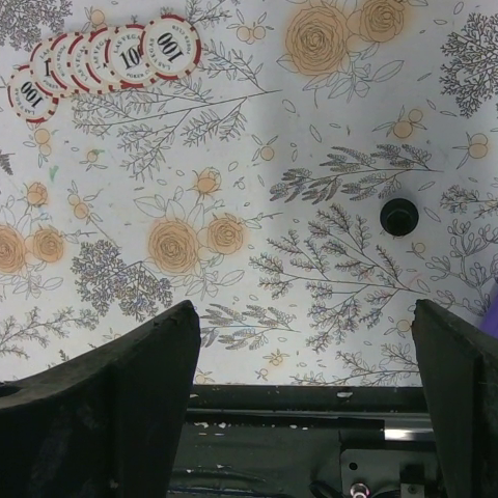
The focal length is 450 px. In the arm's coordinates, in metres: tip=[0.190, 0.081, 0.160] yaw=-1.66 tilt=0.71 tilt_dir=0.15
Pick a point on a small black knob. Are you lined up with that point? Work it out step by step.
Small black knob: pixel (399, 215)
Going straight down, the gripper lands at: (354, 237)
Offset right in the image: about 0.029 m
Offset up in the image: about 0.017 m
Image right, in the arm's axes = (cos(yaw), sin(yaw)) = (cos(-1.66), sin(-1.66)) = (-0.089, -0.996)
Image up, in the arm's axes = (-sin(yaw), cos(yaw)) = (0.996, -0.089)
Move = offset right * image right + offset up * image up = 0.029 * (-0.089, -0.996) + 0.017 * (0.996, -0.089) = (0.014, -0.030) m
Goal = tip + move = (0.190, 0.081) + (0.014, -0.030) = (0.204, 0.051) m
Length of the move = sqrt(0.014^2 + (-0.030)^2) = 0.033 m
Lined up (within 0.02 m)? 0.033 >= 0.02, so no
